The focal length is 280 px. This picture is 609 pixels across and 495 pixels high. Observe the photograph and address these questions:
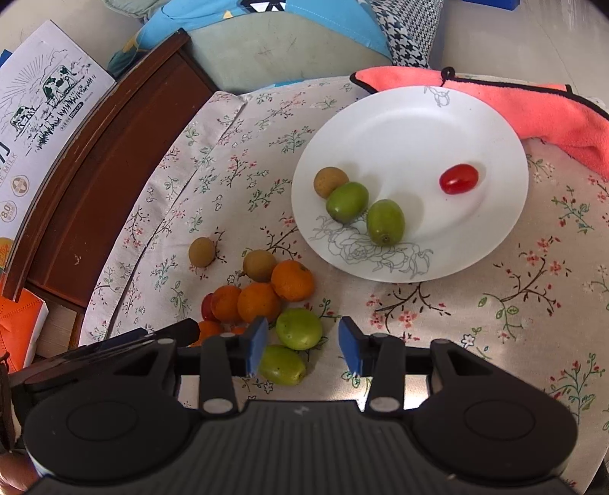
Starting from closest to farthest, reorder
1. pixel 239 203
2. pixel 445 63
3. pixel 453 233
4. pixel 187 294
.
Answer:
pixel 453 233 → pixel 187 294 → pixel 239 203 → pixel 445 63

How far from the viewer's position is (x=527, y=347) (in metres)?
0.13

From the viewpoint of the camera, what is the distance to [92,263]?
33.1cm

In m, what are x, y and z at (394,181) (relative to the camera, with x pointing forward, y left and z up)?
(0.218, -0.077, 0.062)

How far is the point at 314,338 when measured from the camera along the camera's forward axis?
18.0 centimetres

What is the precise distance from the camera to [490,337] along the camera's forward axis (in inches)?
5.62

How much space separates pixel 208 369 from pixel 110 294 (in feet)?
1.15

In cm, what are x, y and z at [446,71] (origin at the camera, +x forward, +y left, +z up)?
(21.7, -15.1, 19.0)

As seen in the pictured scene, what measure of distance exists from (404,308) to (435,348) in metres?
0.10

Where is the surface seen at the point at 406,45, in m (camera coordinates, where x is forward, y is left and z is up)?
(0.343, -0.173, 0.343)

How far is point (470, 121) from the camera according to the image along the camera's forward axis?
0.634 feet

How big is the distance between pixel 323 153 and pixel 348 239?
4.01 inches

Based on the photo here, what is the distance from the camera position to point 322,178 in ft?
0.73

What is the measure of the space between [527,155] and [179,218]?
0.40 m

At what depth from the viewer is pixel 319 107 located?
33.0 centimetres

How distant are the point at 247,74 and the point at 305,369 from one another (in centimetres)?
45.9

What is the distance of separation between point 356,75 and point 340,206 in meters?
0.18

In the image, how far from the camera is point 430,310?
0.17 meters

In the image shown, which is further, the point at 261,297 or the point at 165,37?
the point at 165,37

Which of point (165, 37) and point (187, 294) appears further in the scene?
point (165, 37)

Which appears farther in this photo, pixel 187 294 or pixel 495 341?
pixel 187 294

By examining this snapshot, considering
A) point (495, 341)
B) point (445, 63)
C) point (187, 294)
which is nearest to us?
point (495, 341)

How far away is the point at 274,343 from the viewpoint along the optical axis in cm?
21.0
